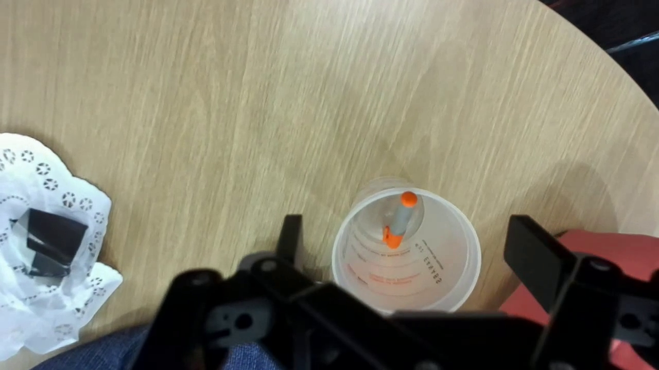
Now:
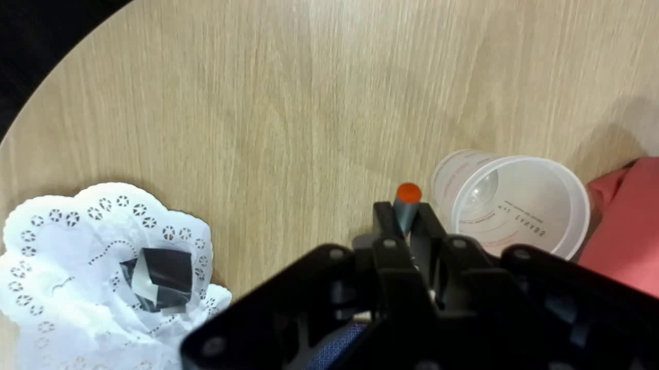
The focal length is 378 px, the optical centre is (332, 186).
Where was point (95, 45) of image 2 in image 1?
out of view
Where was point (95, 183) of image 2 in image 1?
[3, 131]
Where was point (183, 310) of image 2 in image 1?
[61, 283]
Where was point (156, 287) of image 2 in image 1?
[33, 252]
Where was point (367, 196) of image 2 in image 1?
[281, 206]
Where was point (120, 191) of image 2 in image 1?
[27, 146]
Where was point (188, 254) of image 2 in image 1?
[84, 226]
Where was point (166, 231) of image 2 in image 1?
[66, 197]
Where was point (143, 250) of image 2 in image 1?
[30, 210]
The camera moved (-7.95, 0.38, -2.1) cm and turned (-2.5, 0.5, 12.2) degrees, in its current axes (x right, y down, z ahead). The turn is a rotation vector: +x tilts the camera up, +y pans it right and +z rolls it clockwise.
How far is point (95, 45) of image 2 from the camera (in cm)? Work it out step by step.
In image 1: out of view, so can't triangulate
Depth ≈ 32.7 cm
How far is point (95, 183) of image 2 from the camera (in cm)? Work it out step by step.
In image 1: (3, 131)
Lens distortion: small
With the camera's turn undone = (3, 131) rotated by (2.5, -0.5, -12.2) degrees = (-10, 186)
Shift in x = -10 − 95 = -105 px
Pixels from centre = -10 − 332 = -342 px
Depth = (focal length × move right − pixels from centre × move ahead) ÷ shift = (378 × (-7.95) − (-342) × (-2.1)) ÷ (-105) = (-3005.1 − 718.2) ÷ (-105) = -3723.3 ÷ (-105) = 35.5 cm
